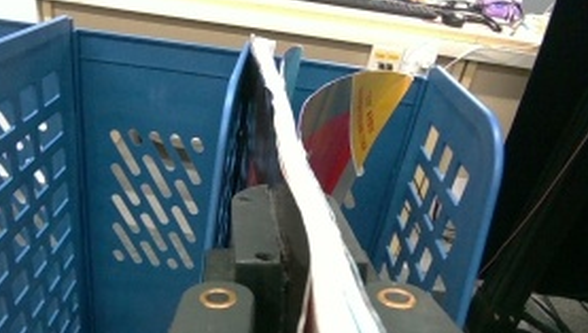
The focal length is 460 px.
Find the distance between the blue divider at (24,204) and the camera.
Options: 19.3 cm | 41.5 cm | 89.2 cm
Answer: 19.3 cm
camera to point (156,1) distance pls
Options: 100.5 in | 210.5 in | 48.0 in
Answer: 48.0 in
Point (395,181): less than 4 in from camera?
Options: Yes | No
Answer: No
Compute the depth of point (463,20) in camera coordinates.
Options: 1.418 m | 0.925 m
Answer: 1.418 m
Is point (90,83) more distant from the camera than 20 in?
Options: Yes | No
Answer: No
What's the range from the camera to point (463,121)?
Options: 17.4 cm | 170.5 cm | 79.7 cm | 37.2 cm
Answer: 17.4 cm
